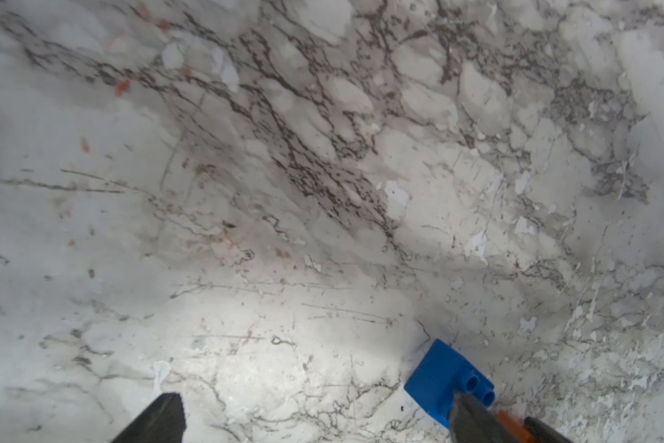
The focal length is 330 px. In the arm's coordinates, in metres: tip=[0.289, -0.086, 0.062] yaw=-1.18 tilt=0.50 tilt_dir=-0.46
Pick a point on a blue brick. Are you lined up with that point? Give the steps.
Blue brick: pixel (444, 380)
Going straight down, the gripper lands at: (265, 327)
Gap right in the image ~ 0.092 m
Gap up in the image ~ -0.038 m
Image right, in the arm's axes = (cos(yaw), sin(yaw)) = (cos(-1.18), sin(-1.18)) = (0.381, -0.925)
Image up, in the arm's axes = (-sin(yaw), cos(yaw)) = (0.925, 0.381)
Move = gap right * image right + gap up * image up = 0.092 * (0.381, -0.925) + (-0.038) * (0.925, 0.381) = (0.000, -0.100) m
Goal = tip + move = (0.289, -0.086) + (0.000, -0.100) = (0.289, -0.186) m
Length of the move = sqrt(0.000**2 + (-0.100)**2) = 0.100 m
Lined up (within 0.02 m)? 0.100 >= 0.02, so no
